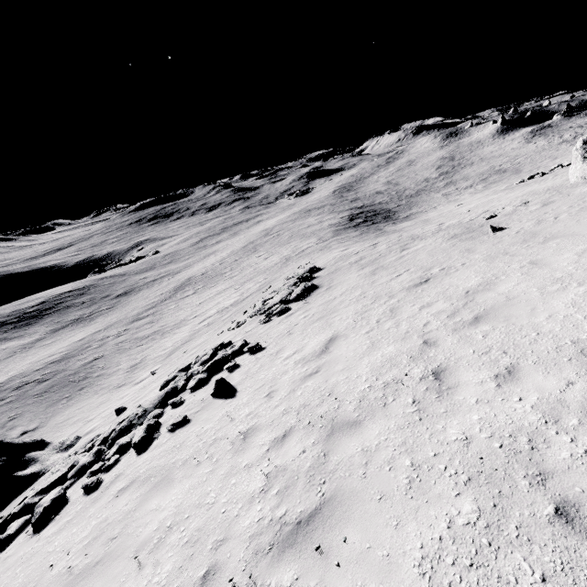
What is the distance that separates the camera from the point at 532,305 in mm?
6527

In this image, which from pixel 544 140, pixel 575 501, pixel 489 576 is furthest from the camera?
pixel 544 140

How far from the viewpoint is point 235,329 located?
18.1 metres

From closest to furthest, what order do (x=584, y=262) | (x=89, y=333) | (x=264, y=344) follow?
(x=584, y=262) → (x=264, y=344) → (x=89, y=333)

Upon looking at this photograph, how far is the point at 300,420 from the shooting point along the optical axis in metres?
6.12

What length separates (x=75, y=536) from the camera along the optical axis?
6.22m

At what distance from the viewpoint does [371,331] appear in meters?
8.70

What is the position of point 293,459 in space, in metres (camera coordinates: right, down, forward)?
(0.01, 2.90, 5.15)

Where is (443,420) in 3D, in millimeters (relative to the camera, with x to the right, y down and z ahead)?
(2303, 1951, 4508)

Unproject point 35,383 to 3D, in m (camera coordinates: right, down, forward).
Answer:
(-21.94, 7.68, 24.94)

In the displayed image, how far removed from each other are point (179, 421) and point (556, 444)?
28.2 feet

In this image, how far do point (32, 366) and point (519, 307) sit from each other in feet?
129

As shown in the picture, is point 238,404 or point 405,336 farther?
point 238,404

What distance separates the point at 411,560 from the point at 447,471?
1.14m

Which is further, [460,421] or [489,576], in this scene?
[460,421]

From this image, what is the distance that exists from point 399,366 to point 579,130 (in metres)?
85.1

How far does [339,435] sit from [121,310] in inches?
1860

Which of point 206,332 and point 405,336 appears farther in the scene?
point 206,332

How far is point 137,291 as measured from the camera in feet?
176

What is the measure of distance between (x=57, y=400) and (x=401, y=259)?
1023 inches

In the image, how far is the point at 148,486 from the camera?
21.4 feet

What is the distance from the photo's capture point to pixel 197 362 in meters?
13.9

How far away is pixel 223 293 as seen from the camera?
108ft
